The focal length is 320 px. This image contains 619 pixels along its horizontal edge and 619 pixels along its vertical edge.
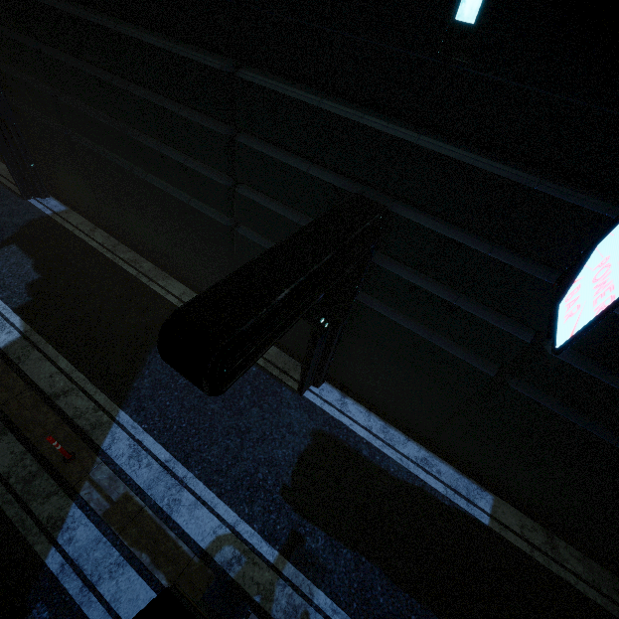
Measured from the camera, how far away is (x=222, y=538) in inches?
223

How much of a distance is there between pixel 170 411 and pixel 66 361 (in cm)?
285

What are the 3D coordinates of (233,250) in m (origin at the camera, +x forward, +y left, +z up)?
(7.71, 1.84, 1.42)

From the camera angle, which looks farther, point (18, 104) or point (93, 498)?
point (18, 104)

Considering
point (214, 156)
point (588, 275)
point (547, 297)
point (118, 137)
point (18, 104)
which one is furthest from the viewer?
point (18, 104)

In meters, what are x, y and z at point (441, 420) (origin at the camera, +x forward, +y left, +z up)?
(6.89, -2.85, -2.40)

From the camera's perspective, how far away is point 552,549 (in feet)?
21.1

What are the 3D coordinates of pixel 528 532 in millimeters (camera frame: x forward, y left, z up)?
(6577, -4499, -4582)

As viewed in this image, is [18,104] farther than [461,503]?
Yes

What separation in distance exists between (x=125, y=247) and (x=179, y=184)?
461 cm

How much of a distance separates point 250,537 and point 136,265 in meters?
8.18

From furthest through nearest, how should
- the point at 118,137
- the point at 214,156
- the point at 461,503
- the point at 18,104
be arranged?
the point at 18,104
the point at 118,137
the point at 461,503
the point at 214,156

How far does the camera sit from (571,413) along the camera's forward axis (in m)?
4.97

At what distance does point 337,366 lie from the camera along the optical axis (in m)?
7.90

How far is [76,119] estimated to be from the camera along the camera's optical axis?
26.4 ft

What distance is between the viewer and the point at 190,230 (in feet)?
27.1

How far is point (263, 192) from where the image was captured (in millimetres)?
5980

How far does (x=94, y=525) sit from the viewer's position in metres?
5.51

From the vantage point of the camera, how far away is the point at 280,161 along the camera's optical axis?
5.35 m

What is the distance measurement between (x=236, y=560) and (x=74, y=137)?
35.6ft

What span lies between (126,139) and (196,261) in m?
3.22

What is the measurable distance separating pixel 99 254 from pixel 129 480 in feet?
23.4
